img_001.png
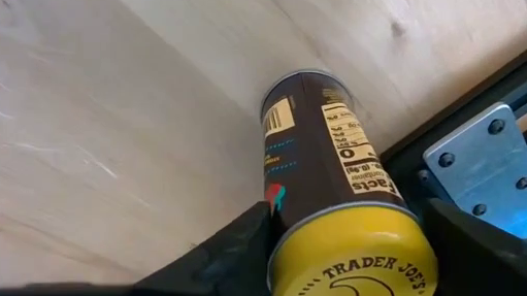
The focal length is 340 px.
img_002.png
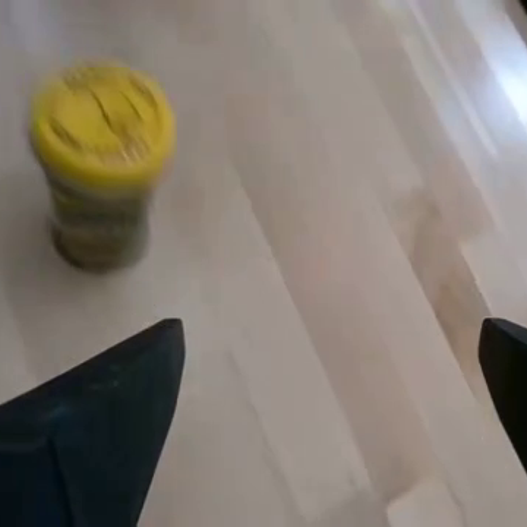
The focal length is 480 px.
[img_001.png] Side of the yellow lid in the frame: right.
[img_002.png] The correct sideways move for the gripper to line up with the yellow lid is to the left.
